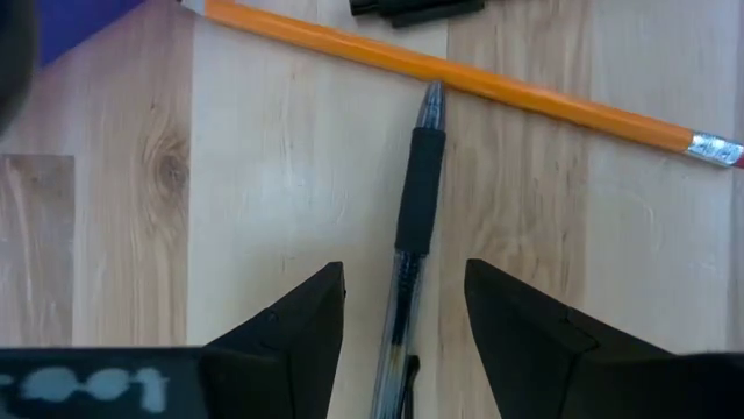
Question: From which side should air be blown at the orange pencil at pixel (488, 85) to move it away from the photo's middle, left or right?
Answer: left

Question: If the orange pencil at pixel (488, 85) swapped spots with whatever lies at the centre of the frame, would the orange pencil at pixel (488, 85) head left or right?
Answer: left

